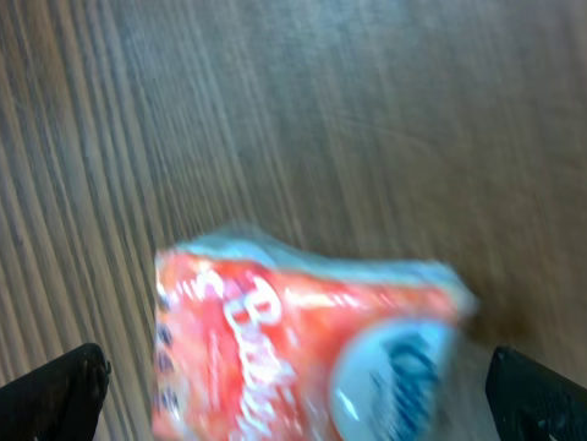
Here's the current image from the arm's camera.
[request] Depth estimate for point 325,420, please.
A. 5 centimeters B. 8 centimeters
[reply] B.
[request] Report the depth value at point 278,163.
A. 12 centimeters B. 6 centimeters C. 22 centimeters
[reply] A.
[request] At what distance from the camera does the small red snack packet @ 301,349 appear?
A. 8 centimeters B. 1 centimeter C. 4 centimeters D. 2 centimeters
[reply] A.
[request] What is the distance between the camera and point 466,286?
A. 11 centimeters B. 5 centimeters
[reply] A.
[request] From where this photo was taken, how far away is point 378,136?
A. 43 centimeters B. 22 centimeters C. 5 centimeters D. 11 centimeters
[reply] D.
